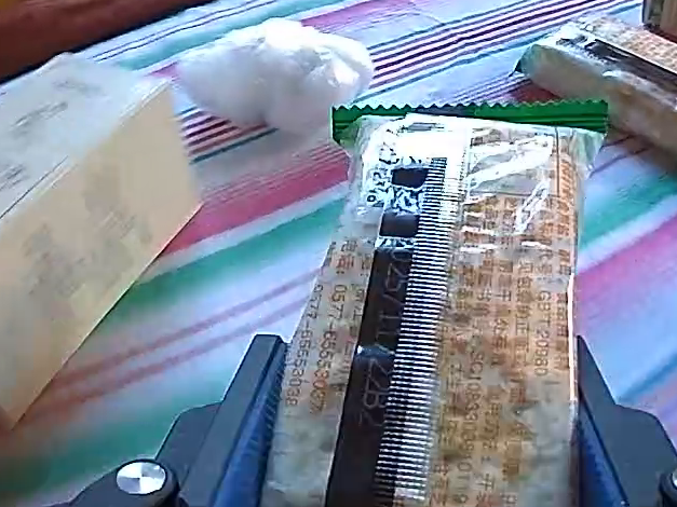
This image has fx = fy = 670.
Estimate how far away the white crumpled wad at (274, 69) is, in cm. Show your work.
True size: about 4.1 cm
Edges: (255, 127), (291, 19)
Size in pixels = sqrt((291 - 255)^2 + (127 - 19)^2) = 114 px
Distance = focal length * true size / size in pixels = 670 * 4.1 / 114 = 24.1 cm
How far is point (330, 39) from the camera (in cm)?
23.2
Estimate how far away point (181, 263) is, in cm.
19.1
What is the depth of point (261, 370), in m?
0.100
